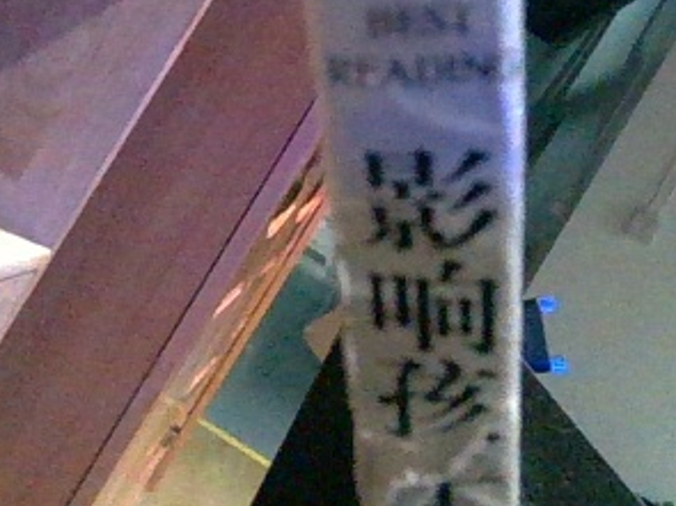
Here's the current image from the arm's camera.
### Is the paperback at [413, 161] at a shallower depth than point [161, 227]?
Yes

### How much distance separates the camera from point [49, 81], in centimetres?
Roughly 71.9cm

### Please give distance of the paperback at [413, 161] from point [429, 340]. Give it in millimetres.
Roughly 12mm

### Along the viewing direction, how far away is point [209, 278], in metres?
Roughly 0.806m

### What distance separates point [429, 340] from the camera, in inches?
Roughly 2.1in

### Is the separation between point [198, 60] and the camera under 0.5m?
No

